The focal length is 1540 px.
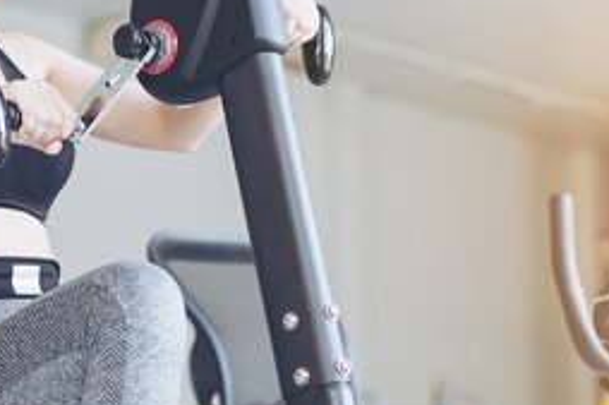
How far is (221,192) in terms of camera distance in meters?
8.28

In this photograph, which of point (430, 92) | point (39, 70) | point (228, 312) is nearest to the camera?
point (39, 70)

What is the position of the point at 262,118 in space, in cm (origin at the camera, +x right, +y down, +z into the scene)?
(-4, -8, 140)

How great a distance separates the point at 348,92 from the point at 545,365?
2878mm

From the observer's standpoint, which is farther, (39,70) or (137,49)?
(39,70)

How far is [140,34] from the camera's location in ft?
4.61

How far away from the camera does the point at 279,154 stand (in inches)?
54.7

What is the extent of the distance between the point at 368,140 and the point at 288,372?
27.2 feet

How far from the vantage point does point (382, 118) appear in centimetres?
977

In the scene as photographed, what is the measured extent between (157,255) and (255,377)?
325 millimetres

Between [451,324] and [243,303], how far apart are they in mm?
7168

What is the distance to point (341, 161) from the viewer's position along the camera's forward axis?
905cm

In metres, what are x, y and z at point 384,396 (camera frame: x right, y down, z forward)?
(0.50, 1.20, 9.46)

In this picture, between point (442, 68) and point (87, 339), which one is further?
point (442, 68)

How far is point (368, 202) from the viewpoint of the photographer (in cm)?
958

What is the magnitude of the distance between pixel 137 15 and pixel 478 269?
916cm

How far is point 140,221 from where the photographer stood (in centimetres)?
793

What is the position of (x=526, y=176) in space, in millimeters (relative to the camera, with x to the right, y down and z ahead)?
(1574, -186, 10927)

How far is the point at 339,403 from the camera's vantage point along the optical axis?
4.40 ft

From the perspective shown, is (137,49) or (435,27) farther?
(435,27)

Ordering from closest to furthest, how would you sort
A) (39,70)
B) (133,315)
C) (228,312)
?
(133,315), (39,70), (228,312)

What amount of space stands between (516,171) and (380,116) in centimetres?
153

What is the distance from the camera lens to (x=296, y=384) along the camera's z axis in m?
1.35
